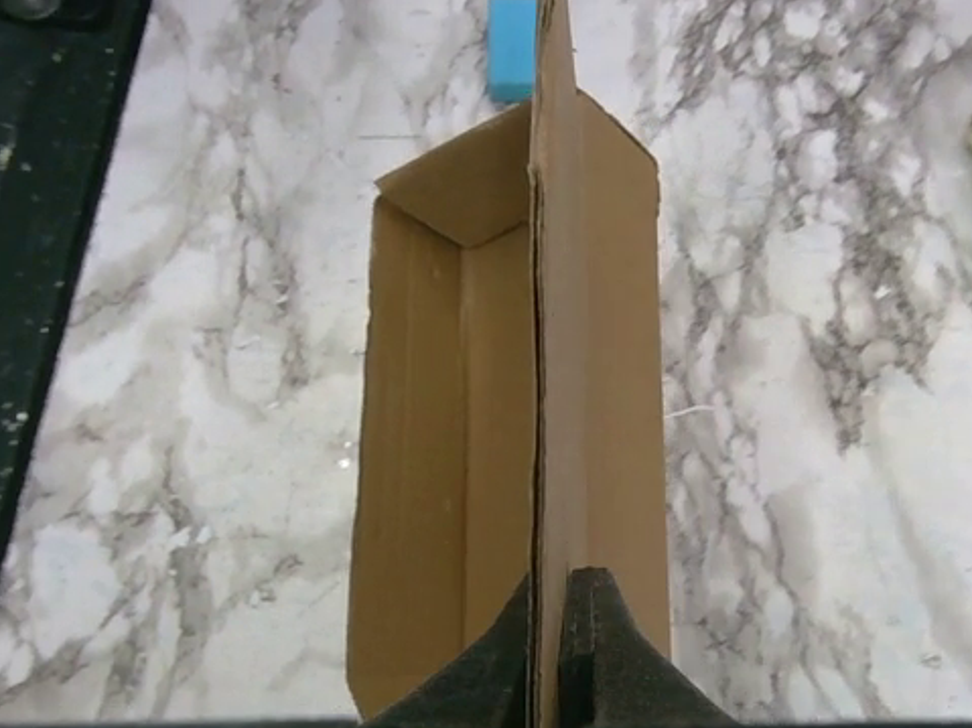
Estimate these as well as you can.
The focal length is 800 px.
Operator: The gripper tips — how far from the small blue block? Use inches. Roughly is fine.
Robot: 15 inches.
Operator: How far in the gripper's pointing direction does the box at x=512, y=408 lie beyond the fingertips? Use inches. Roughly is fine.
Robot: 5 inches.
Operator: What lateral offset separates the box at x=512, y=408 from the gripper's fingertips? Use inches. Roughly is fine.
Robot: Left 1 inch.
